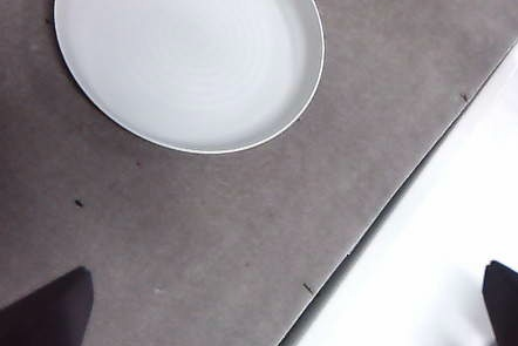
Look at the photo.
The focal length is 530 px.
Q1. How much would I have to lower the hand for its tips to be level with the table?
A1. 22.8cm

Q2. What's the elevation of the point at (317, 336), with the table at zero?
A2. 0.0cm

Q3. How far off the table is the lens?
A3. 34.6cm

